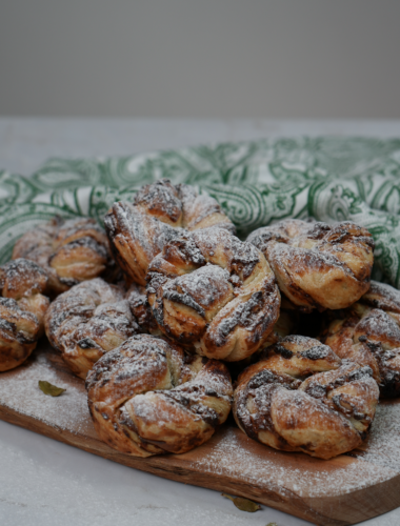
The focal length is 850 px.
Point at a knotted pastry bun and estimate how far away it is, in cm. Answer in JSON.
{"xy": [157, 398], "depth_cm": 52.6}
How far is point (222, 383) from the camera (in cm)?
55.1
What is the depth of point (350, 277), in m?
0.568
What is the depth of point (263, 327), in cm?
55.0
